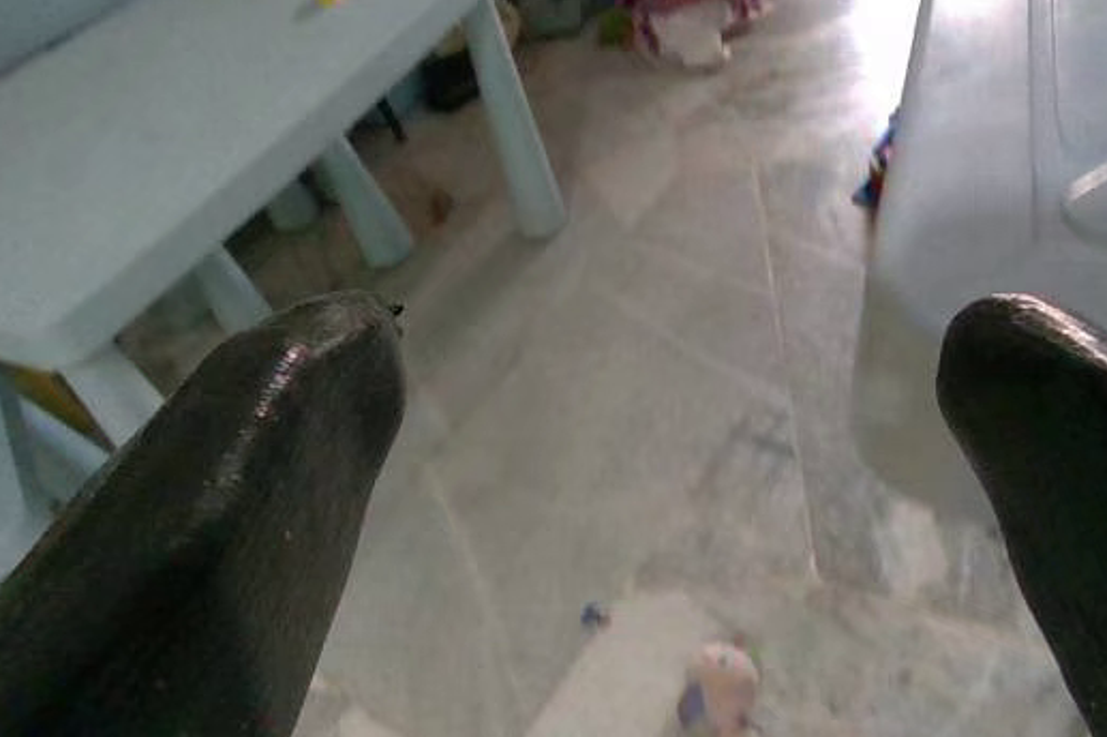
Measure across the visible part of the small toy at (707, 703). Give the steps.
Physical size ≈ 7.2 cm
Opposite edges: (679, 706), (753, 699)
Apparent size = √((753 − 679)² + (706 − 699)²) = 74 px
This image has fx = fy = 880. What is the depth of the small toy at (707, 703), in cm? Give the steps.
Depth = focal length × physical size ÷ apparent size = 880 × 7.2 ÷ 74 = 85.6 cm
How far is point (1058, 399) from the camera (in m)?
0.082
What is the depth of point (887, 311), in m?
0.163
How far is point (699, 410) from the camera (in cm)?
108.7
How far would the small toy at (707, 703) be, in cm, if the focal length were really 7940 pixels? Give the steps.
Depth = focal length × physical size ÷ apparent size = 7940 × 7.2 ÷ 74 = 772.5 cm
